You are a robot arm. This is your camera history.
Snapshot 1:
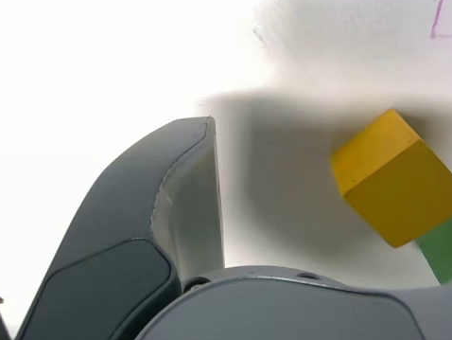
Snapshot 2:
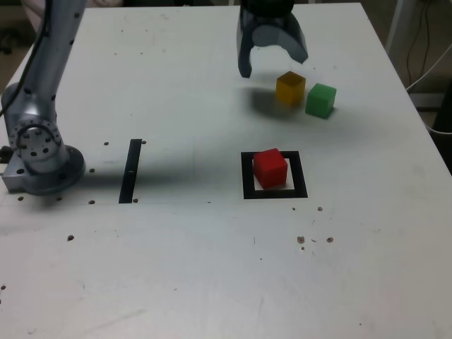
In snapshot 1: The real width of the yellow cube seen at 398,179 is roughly 5.3 centimetres.
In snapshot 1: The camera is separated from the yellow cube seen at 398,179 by 15.3 centimetres.
